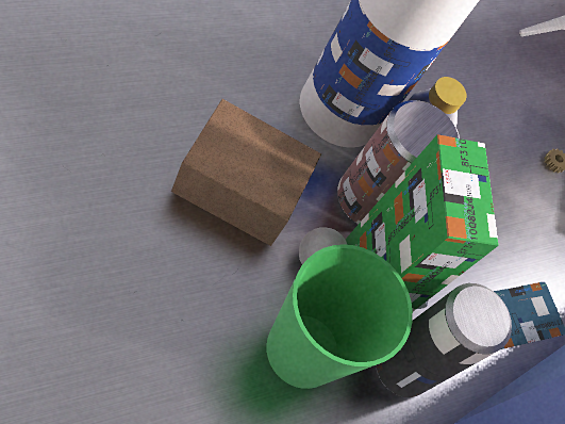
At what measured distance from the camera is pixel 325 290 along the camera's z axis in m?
0.62

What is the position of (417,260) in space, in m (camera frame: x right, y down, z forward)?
(0.097, 0.034, 0.556)

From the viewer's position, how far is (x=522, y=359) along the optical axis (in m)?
0.71

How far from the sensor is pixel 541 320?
2.399 feet

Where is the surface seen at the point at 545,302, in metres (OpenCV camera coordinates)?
(0.251, 0.086, 0.742)

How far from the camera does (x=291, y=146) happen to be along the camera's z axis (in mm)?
672

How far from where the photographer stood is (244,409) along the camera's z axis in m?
0.61

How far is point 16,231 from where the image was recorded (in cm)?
62.0

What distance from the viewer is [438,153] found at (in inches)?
21.54

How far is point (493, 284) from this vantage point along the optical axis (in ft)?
2.41

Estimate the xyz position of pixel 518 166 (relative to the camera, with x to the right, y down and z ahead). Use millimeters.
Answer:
(247, -47, 811)

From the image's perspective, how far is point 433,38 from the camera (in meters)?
0.61
